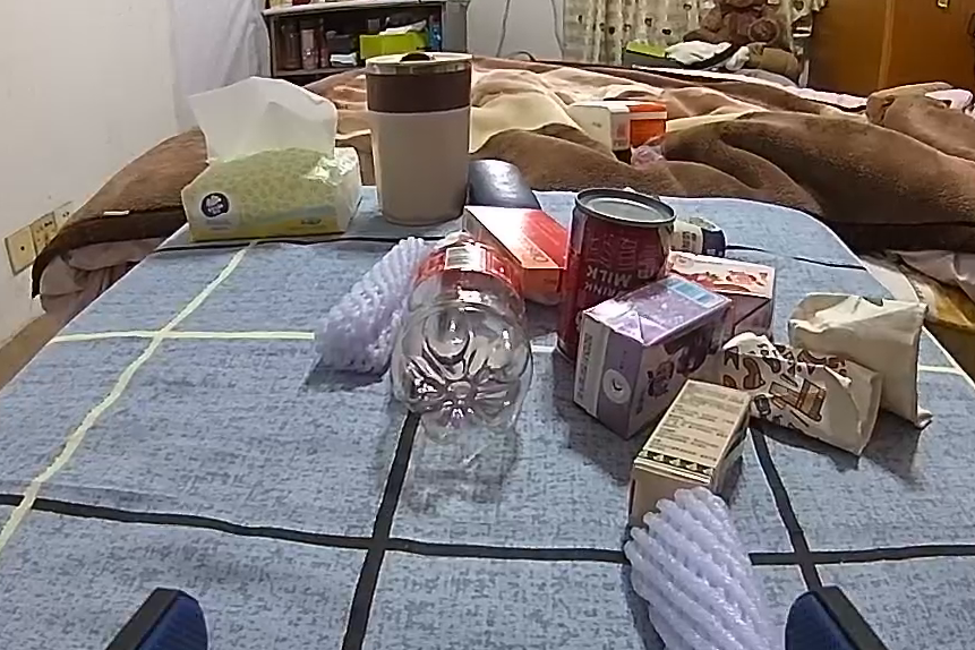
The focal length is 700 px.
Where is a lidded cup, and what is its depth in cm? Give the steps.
Position in the image: (420, 135)
Opposite edges: (371, 138), (468, 138)
Size in the image = 468 - 371 = 97 px
Physical size ≈ 7.7 cm
Distance from the camera = focal length × physical size / size in the image = 700 × 7.7 / 97 = 55.6 cm
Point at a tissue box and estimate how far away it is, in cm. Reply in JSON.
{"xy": [273, 186], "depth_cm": 51.2}
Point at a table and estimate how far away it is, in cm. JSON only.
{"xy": [233, 633], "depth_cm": 21.3}
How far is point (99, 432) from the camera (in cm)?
30.6
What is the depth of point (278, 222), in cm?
52.4
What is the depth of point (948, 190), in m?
0.716
